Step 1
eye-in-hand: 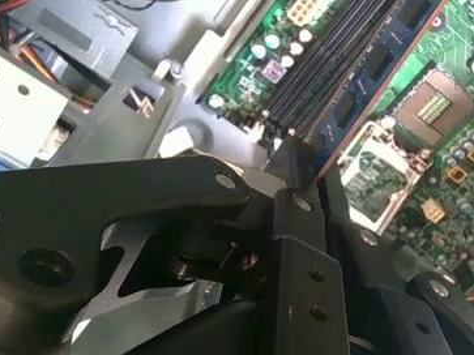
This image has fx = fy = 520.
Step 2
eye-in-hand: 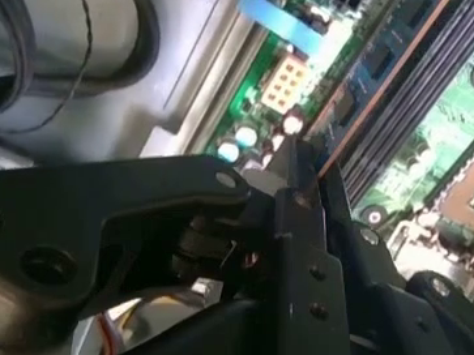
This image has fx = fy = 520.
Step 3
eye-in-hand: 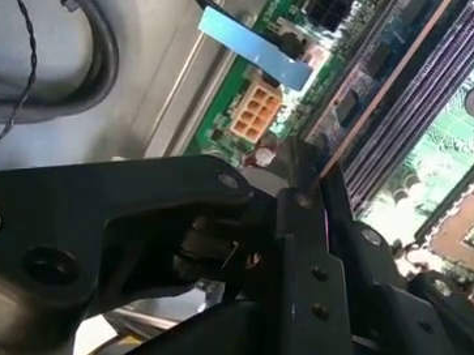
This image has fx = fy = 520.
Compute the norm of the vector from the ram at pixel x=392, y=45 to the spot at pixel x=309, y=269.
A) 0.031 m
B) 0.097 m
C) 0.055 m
B)
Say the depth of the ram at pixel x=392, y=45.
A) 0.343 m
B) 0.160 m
B)
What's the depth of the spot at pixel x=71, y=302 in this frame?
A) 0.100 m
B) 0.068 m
B)
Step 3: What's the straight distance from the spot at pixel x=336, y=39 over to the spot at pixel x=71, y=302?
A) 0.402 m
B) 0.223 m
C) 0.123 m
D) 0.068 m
C)
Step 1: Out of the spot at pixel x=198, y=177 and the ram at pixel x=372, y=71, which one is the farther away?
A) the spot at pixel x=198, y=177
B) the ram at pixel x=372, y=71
B)
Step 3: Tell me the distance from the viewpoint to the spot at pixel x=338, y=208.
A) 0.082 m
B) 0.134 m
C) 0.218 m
B)
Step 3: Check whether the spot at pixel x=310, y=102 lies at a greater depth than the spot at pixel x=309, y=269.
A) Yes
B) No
A)
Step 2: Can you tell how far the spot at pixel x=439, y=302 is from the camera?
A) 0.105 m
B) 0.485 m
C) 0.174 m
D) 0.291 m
A)
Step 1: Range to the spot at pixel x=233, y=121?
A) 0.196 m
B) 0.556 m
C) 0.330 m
C)
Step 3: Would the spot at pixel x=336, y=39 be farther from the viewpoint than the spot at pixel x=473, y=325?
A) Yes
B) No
A)
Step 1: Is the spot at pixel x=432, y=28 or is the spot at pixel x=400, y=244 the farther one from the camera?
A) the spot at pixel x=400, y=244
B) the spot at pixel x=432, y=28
A)
